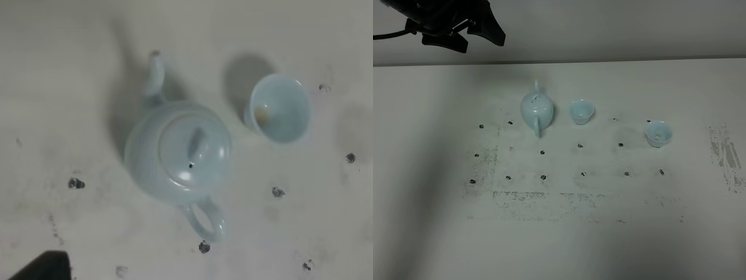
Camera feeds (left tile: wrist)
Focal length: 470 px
claw tip to the teapot at pixel (180,153) distance (meters): 0.172
